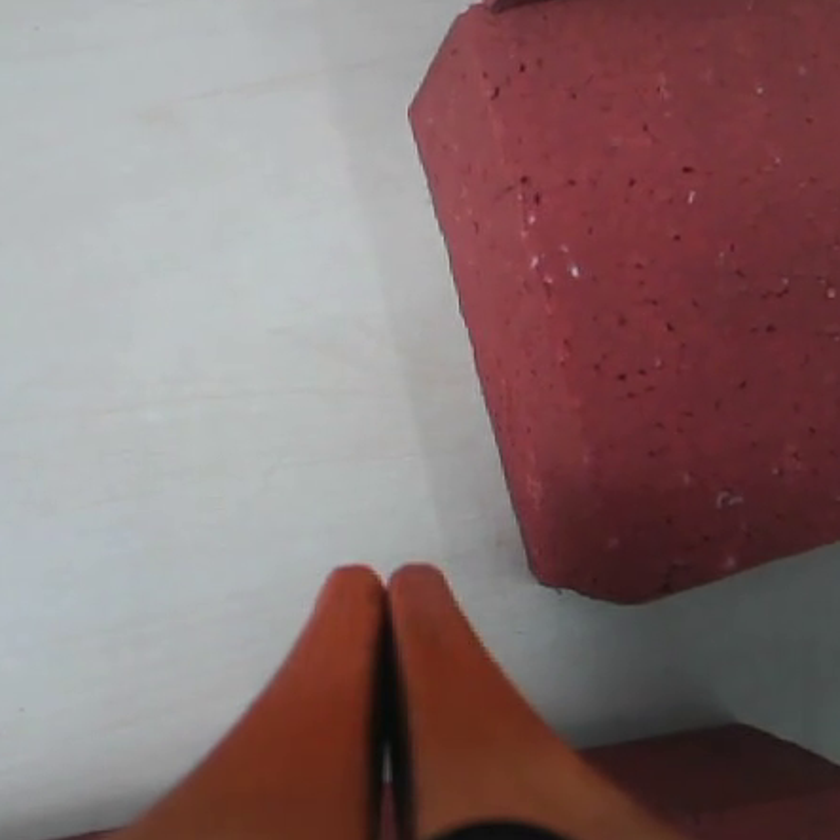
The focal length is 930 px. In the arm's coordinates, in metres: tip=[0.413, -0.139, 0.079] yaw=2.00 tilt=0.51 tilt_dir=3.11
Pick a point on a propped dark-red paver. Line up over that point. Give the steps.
Propped dark-red paver: pixel (708, 186)
Spot straight below the gripper: (284, 572)
Error right in the image: about 0.073 m
Error up in the image: about 0.079 m
Image right, in the arm's axes = (cos(yaw), sin(yaw)) = (cos(2.00), sin(2.00)) = (-0.416, 0.909)
Image up, in the arm's axes = (-sin(yaw), cos(yaw)) = (-0.909, -0.416)
Move = error right * image right + error up * image up = 0.073 * (-0.416, 0.909) + 0.079 * (-0.909, -0.416) = (-0.102, 0.033) m
Target = tip + move = (0.413, -0.139) + (-0.102, 0.033) = (0.311, -0.106) m
Distance to move = sqrt((-0.102)^2 + 0.033^2) = 0.107 m
Lined up already (within 0.02 m)? 0.107 >= 0.02, so no
